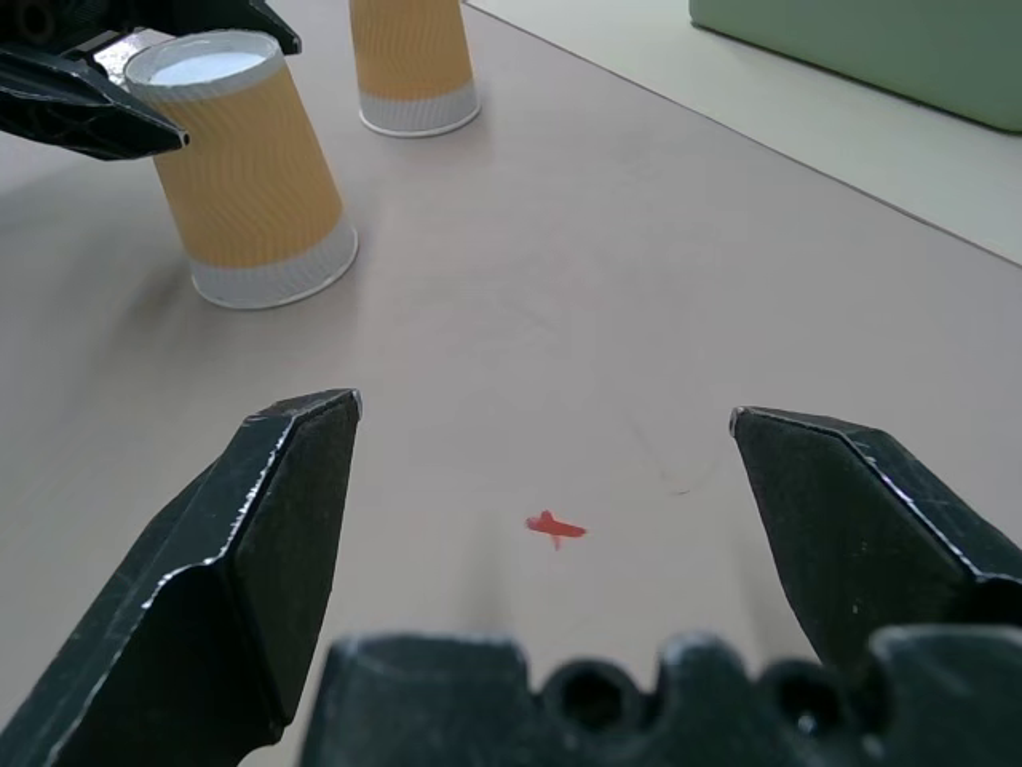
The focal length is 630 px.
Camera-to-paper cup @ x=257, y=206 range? around 23.9 cm
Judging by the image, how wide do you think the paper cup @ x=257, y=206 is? around 6.0 cm
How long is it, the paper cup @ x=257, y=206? around 10.4 cm
